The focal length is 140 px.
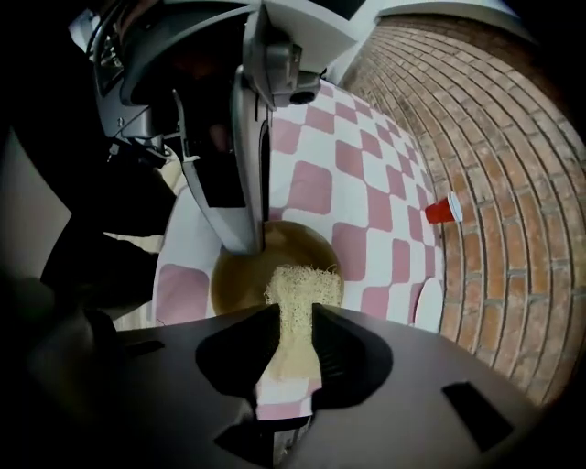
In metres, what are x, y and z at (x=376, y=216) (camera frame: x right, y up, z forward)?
(0.150, 0.035, 0.230)

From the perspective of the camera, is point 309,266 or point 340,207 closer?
point 309,266

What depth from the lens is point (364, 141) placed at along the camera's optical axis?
27.3 cm

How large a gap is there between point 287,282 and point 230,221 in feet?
0.265

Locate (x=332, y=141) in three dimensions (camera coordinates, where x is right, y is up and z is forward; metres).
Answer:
(0.076, 0.188, 0.238)

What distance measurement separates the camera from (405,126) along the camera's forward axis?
0.456 m

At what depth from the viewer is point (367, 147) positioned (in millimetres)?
269

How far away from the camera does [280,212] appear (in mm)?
181

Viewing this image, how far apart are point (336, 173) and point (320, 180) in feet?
0.132

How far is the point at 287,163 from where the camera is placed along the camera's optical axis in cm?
20.0

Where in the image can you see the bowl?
(233, 285)

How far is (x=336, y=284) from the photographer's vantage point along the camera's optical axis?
13.2 centimetres

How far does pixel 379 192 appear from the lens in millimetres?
245

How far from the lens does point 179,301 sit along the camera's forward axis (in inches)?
4.99

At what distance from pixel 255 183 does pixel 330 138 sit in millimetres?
257

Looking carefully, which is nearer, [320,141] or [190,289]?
[190,289]

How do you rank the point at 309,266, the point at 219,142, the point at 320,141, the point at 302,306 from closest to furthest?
the point at 219,142
the point at 302,306
the point at 309,266
the point at 320,141

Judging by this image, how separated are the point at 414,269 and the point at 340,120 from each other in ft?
1.247
